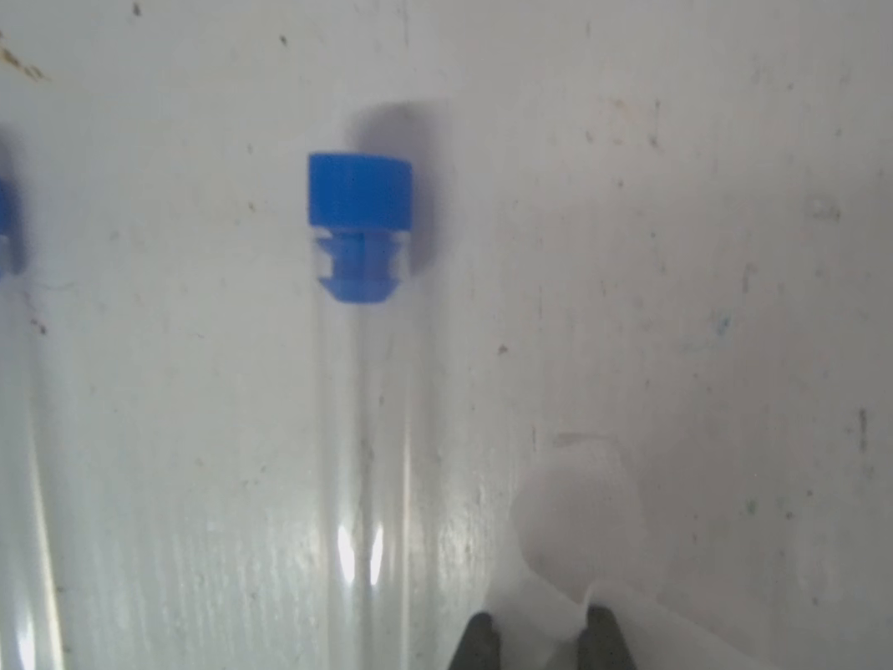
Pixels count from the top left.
Prompt: I'd like the real length of the blue cap at (357, 183), please.
Response: 0.015 m end to end.

